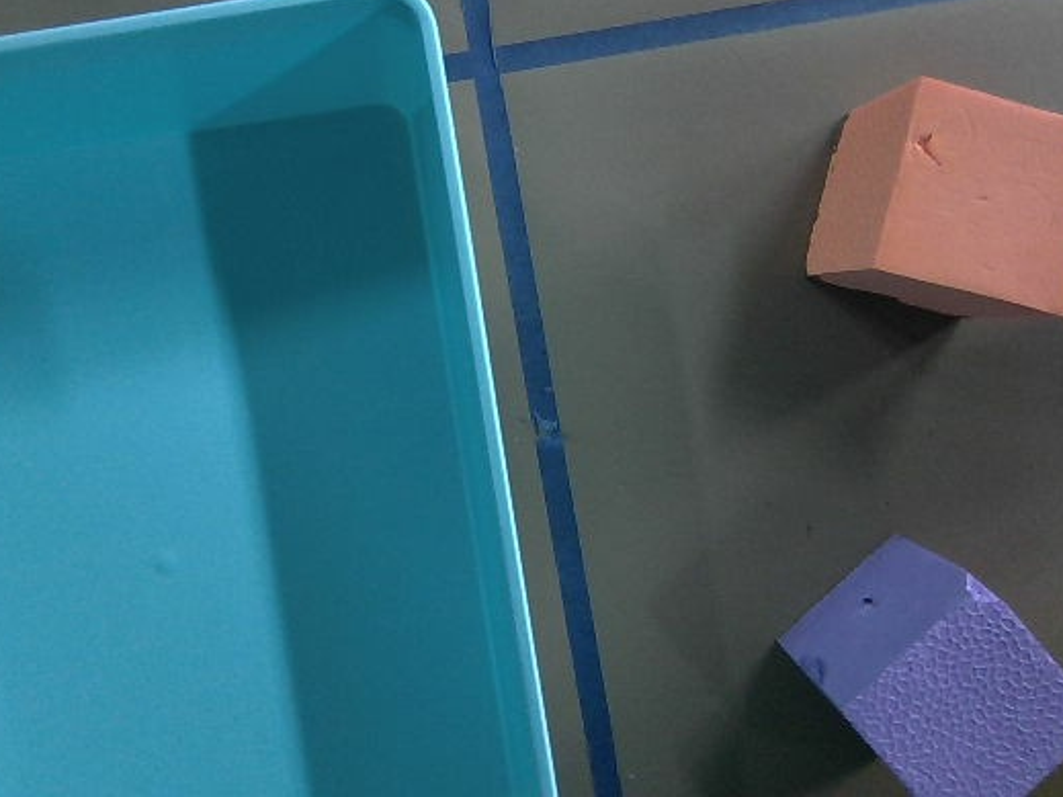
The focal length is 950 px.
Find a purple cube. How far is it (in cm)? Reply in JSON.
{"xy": [945, 662], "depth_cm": 29.9}
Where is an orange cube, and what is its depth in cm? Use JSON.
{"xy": [959, 195], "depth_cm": 29.8}
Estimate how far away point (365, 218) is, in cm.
34.6
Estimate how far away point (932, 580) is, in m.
0.317
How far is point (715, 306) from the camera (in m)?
0.351
